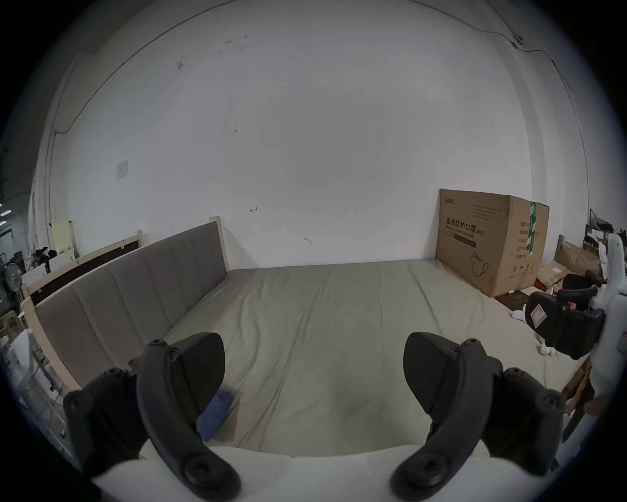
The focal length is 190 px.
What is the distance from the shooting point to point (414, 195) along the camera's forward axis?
1.059m

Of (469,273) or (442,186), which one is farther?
(442,186)

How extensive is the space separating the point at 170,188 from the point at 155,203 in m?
0.210

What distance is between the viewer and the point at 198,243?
87.5 centimetres

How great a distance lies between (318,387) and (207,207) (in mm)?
1218

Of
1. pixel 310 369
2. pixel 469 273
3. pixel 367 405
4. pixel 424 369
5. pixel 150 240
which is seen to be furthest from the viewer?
pixel 150 240

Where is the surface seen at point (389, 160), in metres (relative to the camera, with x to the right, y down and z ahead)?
(0.465, -0.562, 1.000)

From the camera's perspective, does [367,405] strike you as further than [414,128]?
No

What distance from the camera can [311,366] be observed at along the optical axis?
0.460 m

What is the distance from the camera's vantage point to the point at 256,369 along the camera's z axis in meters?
0.449

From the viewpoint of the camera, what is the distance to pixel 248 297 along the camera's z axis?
0.845m

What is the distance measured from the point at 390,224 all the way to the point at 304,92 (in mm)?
1009

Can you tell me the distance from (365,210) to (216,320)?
3.286 ft

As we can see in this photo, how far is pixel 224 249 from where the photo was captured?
117.8 centimetres

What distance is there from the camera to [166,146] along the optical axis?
3.147 feet

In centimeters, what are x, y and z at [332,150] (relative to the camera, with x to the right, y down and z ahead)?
(11.2, -60.0, 99.7)

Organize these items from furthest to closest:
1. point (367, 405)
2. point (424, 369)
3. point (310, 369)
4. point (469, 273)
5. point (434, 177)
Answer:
point (434, 177), point (469, 273), point (310, 369), point (367, 405), point (424, 369)

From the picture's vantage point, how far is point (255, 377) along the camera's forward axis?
419mm

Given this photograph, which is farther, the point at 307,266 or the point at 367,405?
the point at 307,266

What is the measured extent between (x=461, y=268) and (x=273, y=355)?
1.089 metres

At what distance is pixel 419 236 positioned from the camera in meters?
1.141

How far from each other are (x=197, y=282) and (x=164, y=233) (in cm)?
74.8

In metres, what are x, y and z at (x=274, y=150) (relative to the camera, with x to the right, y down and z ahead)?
(-0.238, -0.615, 1.001)
